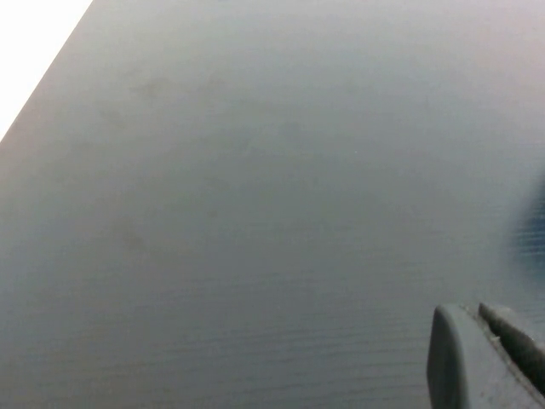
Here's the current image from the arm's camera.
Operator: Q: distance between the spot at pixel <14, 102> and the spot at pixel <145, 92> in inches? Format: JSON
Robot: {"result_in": 3.2}
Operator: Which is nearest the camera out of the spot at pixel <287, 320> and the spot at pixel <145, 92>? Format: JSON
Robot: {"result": "spot at pixel <287, 320>"}
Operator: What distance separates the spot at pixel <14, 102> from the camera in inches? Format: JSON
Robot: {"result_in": 13.2}
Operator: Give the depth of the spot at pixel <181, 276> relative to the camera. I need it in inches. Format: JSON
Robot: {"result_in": 8.4}
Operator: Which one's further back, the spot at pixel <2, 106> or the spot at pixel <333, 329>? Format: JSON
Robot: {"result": "spot at pixel <2, 106>"}
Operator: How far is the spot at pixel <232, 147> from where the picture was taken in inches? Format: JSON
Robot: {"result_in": 11.1}
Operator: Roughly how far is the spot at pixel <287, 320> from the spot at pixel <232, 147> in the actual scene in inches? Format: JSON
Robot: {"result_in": 4.7}
